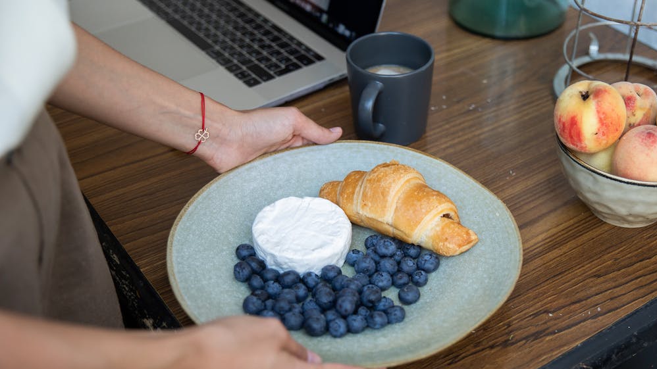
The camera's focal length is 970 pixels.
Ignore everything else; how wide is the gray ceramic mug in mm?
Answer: 80 millimetres
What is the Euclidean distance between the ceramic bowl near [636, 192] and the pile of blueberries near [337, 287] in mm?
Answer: 261 millimetres
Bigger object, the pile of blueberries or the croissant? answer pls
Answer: The pile of blueberries
